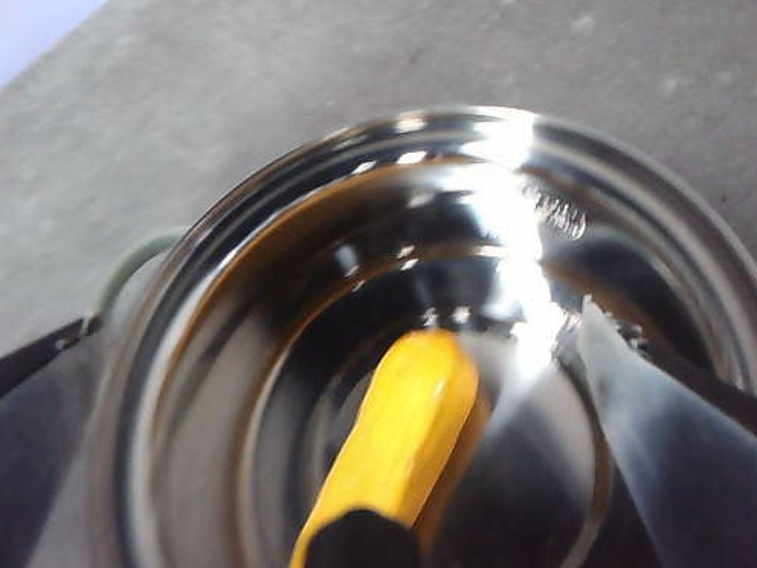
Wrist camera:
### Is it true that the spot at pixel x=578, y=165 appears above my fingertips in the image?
Yes

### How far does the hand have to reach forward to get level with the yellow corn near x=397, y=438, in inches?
4.1 in

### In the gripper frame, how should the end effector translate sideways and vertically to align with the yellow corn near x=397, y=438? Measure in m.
Right: 0.018 m and down: 0.115 m

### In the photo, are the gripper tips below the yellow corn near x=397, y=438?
No

